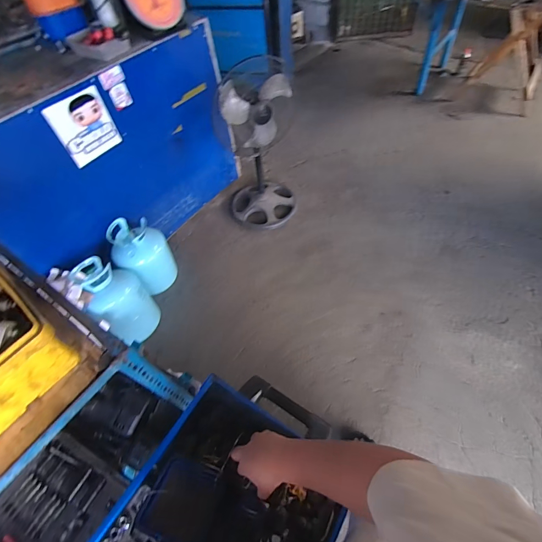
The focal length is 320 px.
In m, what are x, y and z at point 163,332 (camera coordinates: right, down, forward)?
(-0.489, 0.277, 1.505)

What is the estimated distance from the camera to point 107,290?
1.320 meters

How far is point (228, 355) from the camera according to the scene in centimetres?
146.7

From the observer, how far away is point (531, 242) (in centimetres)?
163.8

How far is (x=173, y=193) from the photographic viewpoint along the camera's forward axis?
1.701 metres

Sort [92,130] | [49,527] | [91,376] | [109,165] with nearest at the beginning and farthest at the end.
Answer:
1. [91,376]
2. [49,527]
3. [92,130]
4. [109,165]

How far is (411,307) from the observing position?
151.9cm

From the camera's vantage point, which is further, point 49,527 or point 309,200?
point 309,200

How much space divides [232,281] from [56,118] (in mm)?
990

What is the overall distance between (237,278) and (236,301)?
0.133 meters

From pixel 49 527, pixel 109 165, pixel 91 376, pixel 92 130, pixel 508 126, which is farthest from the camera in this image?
pixel 508 126

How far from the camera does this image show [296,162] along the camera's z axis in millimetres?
2161

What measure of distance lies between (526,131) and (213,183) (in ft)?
6.981

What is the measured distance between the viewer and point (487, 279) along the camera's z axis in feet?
5.103

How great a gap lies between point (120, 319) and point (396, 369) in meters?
1.158

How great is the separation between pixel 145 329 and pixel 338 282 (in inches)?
36.55

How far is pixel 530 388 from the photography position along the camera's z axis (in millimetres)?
1302

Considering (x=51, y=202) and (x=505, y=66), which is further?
(x=505, y=66)

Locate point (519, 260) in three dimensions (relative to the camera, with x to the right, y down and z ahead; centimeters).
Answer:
(126.6, -5.7, 159.4)

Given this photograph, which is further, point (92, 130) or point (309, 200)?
point (309, 200)

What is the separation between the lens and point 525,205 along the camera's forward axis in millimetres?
1719

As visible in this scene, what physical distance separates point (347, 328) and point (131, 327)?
94.4cm

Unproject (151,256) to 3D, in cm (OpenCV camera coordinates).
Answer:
(-54.1, -6.8, 147.4)
